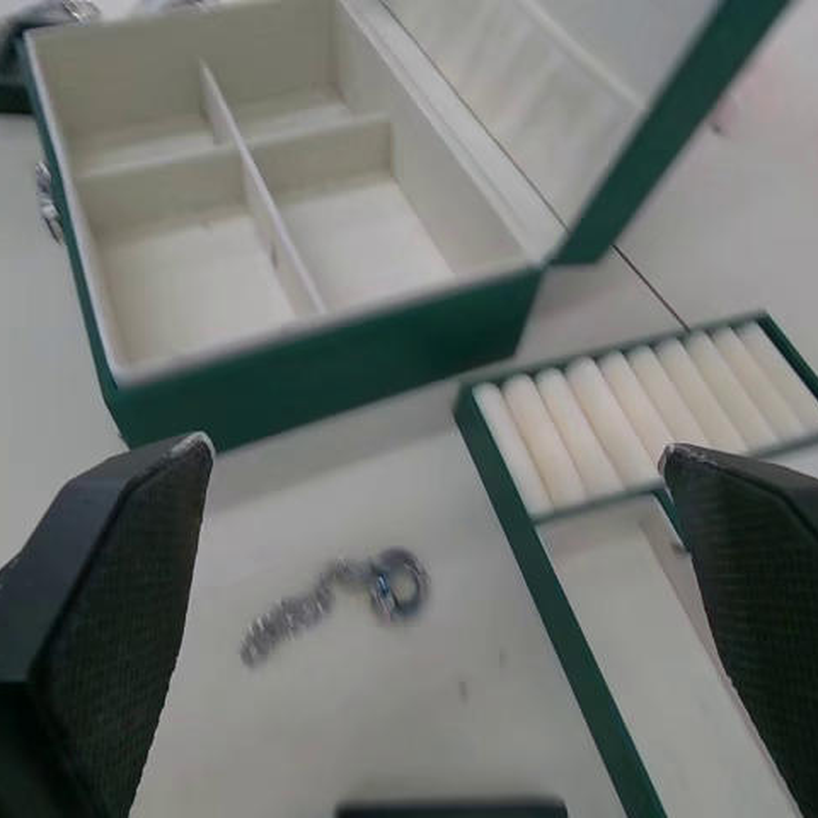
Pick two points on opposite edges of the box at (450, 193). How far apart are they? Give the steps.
Actual size ~ 21.5 cm
Opposite edges: (68, 249), (669, 162)
Apparent size = sqrt((669 - 68)**2 + (249 - 162)**2) = 607 px
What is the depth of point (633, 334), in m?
0.32
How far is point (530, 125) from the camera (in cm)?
27.4
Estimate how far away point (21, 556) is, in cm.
6.4
